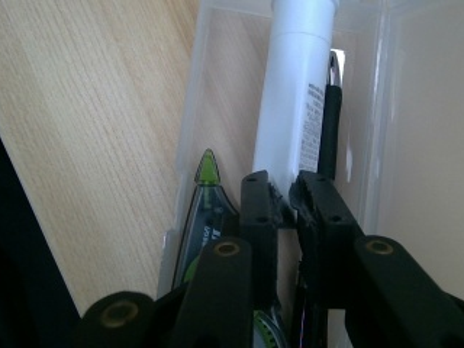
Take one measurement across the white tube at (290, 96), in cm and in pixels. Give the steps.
Real size ≈ 1.9 cm
Endpoints: (263, 93), (322, 100)
Size in pixels = √((322 - 263)² + (100 - 93)²) = 59 px
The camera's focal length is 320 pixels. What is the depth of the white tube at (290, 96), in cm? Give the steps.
Distance from the camera = focal length · real size / size in pixels = 320 · 1.9 / 59 = 10.3 cm
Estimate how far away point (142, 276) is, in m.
0.13
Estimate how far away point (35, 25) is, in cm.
12.9
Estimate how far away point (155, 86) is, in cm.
13.2
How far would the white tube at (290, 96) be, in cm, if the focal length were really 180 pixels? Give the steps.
Distance from the camera = focal length · real size / size in pixels = 180 · 1.9 / 59 = 5.8 cm
